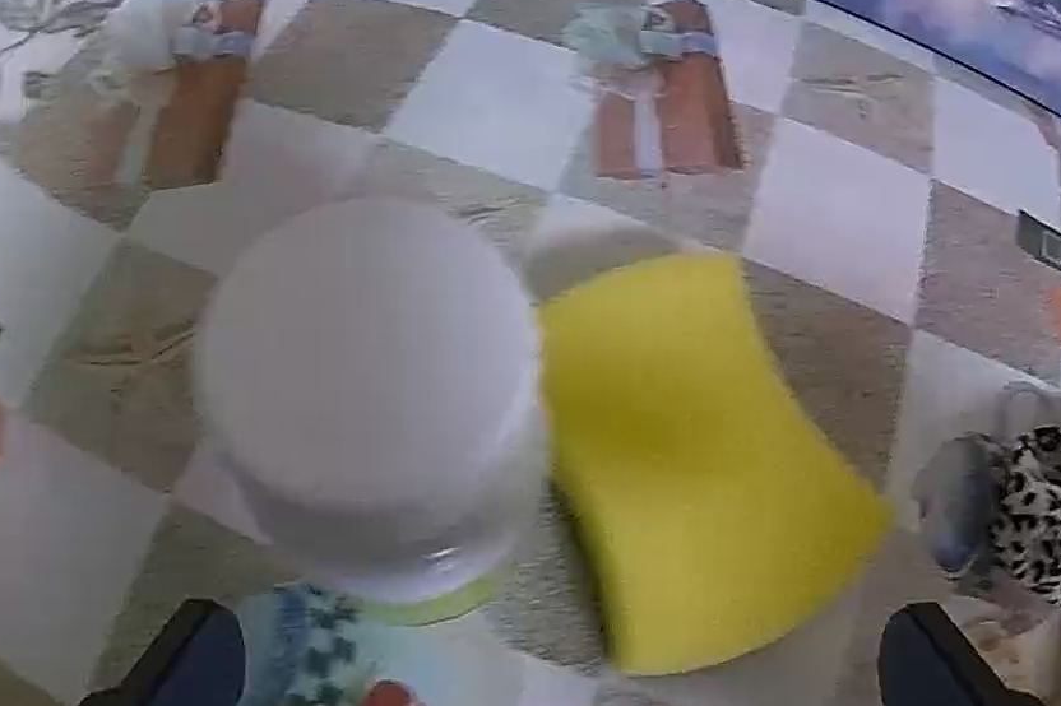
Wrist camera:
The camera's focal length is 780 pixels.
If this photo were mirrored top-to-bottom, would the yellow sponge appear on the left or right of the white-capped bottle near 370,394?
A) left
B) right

B)

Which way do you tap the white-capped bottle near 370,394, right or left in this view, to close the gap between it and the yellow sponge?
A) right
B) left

A)

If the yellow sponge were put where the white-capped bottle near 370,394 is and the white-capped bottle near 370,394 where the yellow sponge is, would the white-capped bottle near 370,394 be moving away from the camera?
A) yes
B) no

A)

